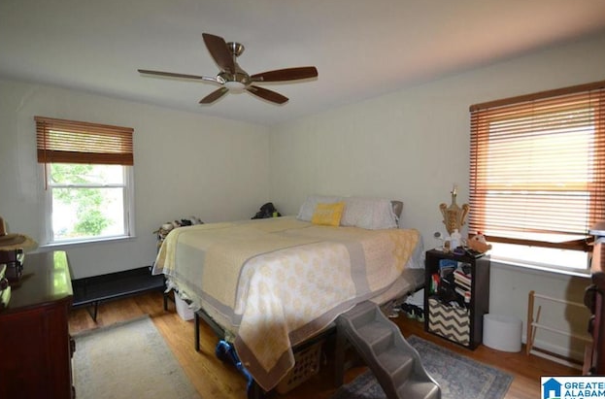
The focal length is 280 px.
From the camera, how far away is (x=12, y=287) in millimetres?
1334

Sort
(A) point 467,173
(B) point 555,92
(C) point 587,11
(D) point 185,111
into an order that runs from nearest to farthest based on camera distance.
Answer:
(C) point 587,11, (B) point 555,92, (A) point 467,173, (D) point 185,111

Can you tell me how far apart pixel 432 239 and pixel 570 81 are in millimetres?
1659

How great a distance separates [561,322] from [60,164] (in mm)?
4811

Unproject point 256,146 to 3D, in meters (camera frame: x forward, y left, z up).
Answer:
(4.67, 0.77, 0.90)

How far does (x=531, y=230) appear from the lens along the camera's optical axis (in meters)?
2.27

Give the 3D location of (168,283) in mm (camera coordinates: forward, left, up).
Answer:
(2771, 1336, -844)

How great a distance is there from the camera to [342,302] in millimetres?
2017

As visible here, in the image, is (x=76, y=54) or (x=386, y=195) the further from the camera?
(x=386, y=195)

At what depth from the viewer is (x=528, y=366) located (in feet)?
6.71

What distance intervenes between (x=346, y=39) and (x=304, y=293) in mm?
1803

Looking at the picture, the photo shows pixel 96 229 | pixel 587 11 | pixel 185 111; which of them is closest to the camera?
pixel 587 11

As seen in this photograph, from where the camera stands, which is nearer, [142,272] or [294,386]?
[294,386]

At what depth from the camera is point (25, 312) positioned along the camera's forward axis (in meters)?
1.15

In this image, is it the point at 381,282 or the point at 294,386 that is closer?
the point at 294,386

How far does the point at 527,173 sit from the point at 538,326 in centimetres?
120

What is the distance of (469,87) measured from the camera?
2577mm

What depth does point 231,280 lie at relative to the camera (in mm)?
1803

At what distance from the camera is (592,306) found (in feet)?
2.71

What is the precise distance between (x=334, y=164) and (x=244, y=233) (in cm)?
174

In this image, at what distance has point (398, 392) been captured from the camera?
1603mm

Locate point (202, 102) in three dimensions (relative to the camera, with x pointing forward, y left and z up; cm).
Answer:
(240, 86, 84)

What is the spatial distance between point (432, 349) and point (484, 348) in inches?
17.1
